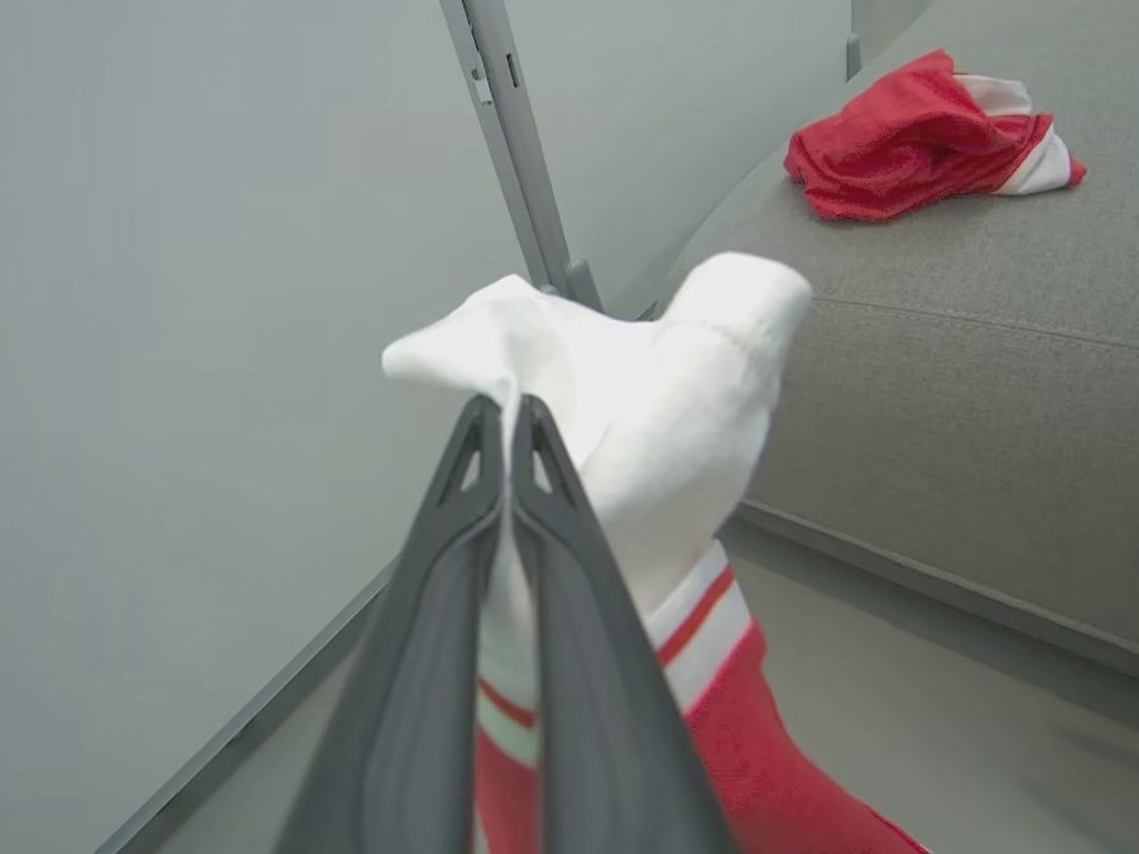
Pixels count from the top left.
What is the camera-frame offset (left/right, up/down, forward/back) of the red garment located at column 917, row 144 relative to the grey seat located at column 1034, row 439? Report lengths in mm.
left 43 mm; up 205 mm; forward 45 mm
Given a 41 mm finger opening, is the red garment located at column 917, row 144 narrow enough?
nope
